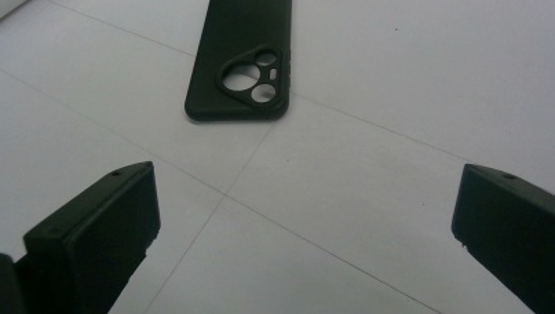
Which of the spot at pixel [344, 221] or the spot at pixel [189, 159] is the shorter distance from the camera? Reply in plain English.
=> The spot at pixel [344, 221], by the look of it.
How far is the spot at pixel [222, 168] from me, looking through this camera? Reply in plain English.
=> About 20.6 centimetres from the camera.
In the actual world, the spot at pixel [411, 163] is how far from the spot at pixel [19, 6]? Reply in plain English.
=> It comes to 42.8 centimetres.
